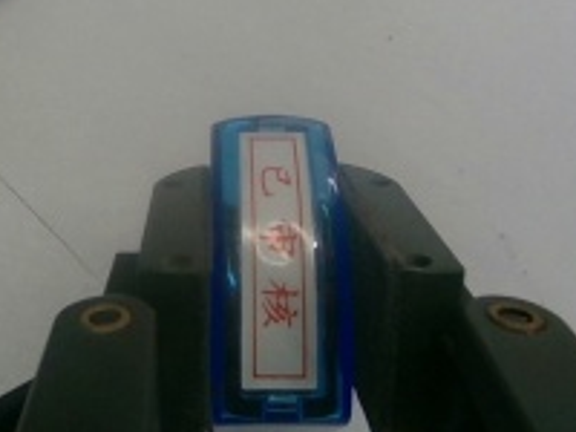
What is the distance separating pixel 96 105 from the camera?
0.587 ft

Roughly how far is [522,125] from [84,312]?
16.4 centimetres

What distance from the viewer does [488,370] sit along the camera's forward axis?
0.221 ft

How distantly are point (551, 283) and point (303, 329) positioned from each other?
11.1cm

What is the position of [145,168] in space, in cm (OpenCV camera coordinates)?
(-4.0, -1.3, 17.3)

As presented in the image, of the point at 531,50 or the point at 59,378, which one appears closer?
the point at 59,378

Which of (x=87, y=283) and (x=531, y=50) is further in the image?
(x=531, y=50)

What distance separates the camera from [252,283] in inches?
3.57

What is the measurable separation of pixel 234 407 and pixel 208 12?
144 mm

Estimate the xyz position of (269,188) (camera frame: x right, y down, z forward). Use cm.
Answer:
(-0.3, -0.4, 9.6)

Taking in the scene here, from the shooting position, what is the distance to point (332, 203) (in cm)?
9.6

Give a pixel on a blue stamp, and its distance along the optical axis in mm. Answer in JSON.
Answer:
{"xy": [283, 272], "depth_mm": 91}

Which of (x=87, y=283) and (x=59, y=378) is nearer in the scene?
(x=59, y=378)

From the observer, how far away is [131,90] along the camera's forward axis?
183 millimetres

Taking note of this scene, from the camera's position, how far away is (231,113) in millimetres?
185

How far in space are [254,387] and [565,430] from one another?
43mm

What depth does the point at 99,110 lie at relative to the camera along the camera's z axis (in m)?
0.18

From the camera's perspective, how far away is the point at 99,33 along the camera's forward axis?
0.621ft
